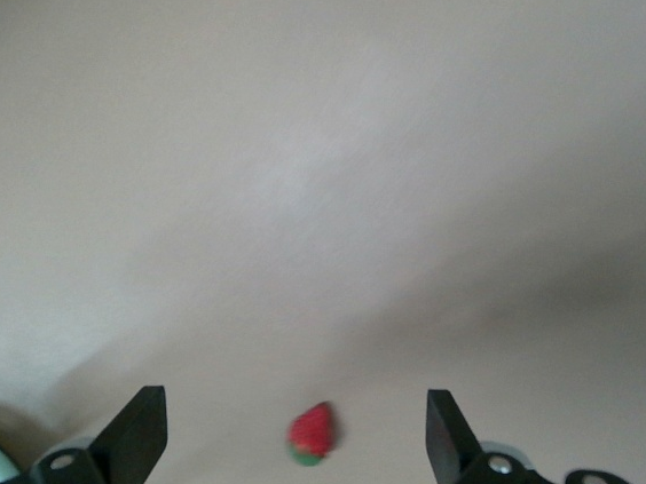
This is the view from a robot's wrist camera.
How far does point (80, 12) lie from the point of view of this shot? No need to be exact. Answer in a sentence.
It's about 13 inches away.

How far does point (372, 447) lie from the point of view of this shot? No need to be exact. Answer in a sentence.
It's about 12 inches away.

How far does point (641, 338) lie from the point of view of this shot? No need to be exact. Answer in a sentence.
It's about 10 inches away.

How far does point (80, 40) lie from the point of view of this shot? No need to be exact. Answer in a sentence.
It's about 13 inches away.

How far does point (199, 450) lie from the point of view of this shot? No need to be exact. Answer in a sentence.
It's about 14 inches away.

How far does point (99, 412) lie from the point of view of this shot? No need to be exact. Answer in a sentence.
It's about 15 inches away.

